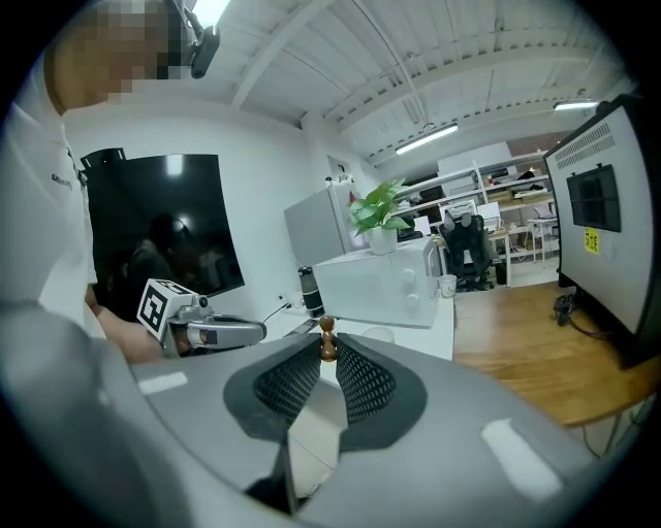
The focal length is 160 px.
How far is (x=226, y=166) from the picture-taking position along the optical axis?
3.225ft

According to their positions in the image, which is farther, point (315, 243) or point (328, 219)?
point (315, 243)

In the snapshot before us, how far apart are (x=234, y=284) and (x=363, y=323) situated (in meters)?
0.604

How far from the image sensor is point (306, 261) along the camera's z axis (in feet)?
4.312

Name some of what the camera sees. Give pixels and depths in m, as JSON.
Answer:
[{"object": "spoon", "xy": [326, 337], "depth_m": 0.108}]

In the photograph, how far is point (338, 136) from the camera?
6.600 feet

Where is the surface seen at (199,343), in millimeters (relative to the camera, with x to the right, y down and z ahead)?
(-171, 109, 152)

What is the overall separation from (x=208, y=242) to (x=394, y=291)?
2.568 feet

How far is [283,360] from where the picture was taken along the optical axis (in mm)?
65

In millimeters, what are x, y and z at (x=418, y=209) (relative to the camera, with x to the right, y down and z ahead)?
(1906, -1113, 3064)

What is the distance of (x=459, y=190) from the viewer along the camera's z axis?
123.59 inches

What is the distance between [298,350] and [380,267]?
441mm

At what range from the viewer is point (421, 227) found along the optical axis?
244.9 centimetres

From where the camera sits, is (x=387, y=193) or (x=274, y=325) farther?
(x=274, y=325)

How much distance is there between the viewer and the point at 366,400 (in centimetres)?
6.3

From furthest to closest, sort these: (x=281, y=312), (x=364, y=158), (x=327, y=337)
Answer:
1. (x=364, y=158)
2. (x=281, y=312)
3. (x=327, y=337)

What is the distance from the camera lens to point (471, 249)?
141.7cm

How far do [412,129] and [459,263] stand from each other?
2.689 metres
